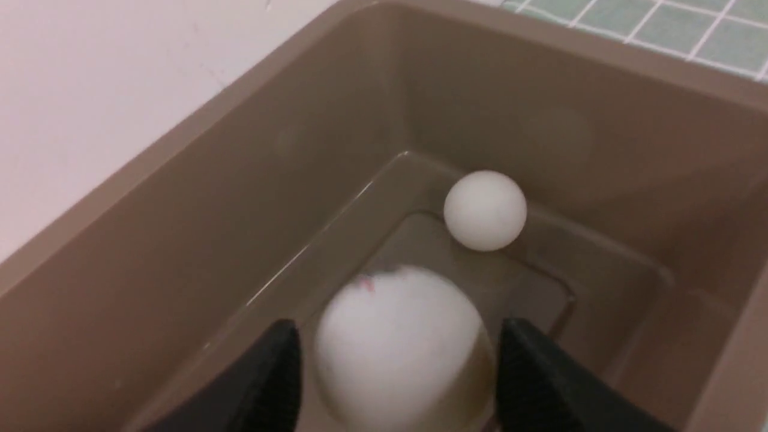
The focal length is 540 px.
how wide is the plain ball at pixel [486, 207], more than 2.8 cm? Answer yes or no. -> yes
